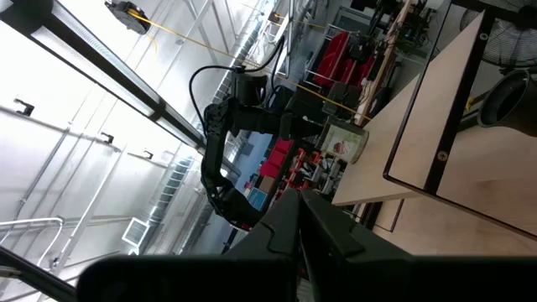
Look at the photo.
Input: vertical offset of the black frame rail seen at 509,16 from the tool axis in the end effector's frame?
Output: up 8.9 cm
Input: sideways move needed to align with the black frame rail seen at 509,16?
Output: right 22.4 cm
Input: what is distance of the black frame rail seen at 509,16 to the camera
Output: 26.4 cm
